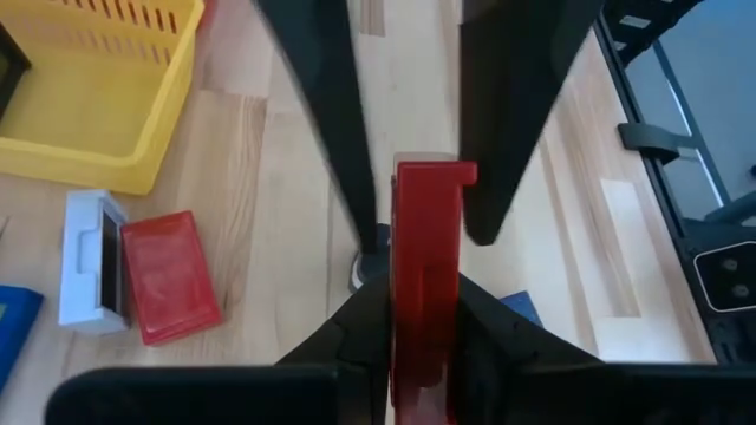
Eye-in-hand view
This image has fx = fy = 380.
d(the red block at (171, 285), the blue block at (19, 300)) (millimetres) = 62
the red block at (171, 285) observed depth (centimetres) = 18.6
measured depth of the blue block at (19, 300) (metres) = 0.169
